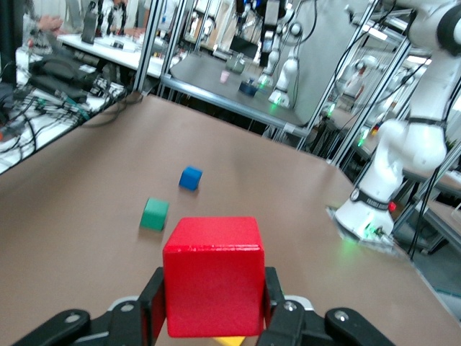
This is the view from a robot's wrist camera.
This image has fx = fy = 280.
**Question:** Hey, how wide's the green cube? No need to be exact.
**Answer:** approx. 50 millimetres

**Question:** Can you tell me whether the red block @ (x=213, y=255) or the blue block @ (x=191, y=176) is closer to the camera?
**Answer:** the red block

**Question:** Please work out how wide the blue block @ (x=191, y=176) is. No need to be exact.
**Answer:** approx. 55 millimetres

